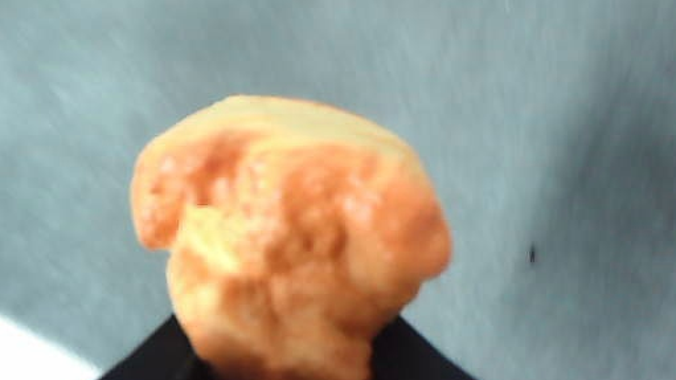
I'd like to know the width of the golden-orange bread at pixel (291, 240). About 4.2 centimeters.
